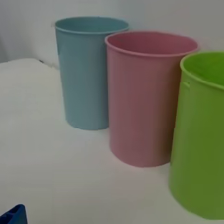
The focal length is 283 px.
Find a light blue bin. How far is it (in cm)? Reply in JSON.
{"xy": [88, 74], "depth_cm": 58.3}
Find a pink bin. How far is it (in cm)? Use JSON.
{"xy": [147, 99], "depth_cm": 47.5}
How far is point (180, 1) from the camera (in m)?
0.539
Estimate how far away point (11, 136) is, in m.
0.627
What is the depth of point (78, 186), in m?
0.500
